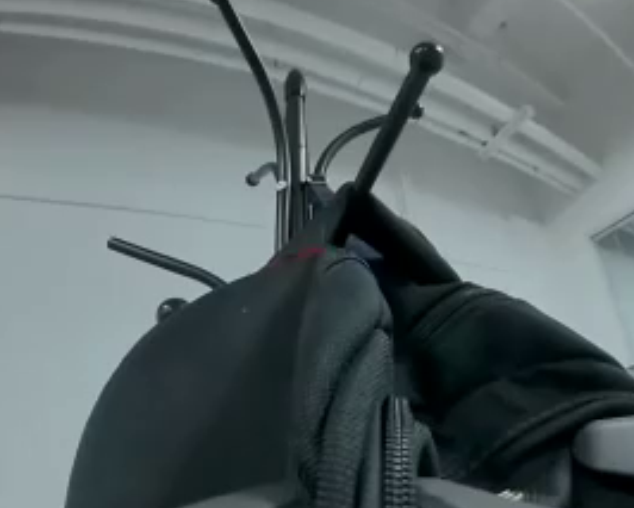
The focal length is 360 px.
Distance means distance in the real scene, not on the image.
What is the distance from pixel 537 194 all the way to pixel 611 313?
3.506 feet

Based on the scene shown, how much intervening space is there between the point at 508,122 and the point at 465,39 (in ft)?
1.877

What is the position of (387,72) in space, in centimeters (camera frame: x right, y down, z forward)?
(29.5, -81.1, 151.7)

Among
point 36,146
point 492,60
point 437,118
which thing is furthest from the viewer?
point 492,60

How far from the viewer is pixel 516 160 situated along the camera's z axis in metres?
1.893

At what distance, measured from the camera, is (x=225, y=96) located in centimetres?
179.0

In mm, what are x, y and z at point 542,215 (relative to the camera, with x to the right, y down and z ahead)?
(1665, -324, 2388)

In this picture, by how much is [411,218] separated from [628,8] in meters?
2.173

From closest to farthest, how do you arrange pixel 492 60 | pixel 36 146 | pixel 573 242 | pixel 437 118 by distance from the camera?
pixel 36 146 < pixel 437 118 < pixel 492 60 < pixel 573 242

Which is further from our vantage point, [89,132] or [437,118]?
[437,118]

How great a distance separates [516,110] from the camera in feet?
5.288

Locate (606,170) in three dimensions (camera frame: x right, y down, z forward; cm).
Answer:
(188.5, -61.4, 194.2)

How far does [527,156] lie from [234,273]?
67.86 inches

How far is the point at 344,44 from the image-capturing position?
1.347 meters

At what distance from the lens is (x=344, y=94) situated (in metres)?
1.557

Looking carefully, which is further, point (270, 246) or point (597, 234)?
point (597, 234)

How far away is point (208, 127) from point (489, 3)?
1.806 meters

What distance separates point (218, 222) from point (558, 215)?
2274 mm

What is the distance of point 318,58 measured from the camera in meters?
1.429

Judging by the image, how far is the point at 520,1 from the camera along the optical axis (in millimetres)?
1832

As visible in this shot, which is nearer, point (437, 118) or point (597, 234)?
point (437, 118)

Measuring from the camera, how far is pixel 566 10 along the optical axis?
184.3 cm

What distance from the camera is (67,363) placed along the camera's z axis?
975 millimetres
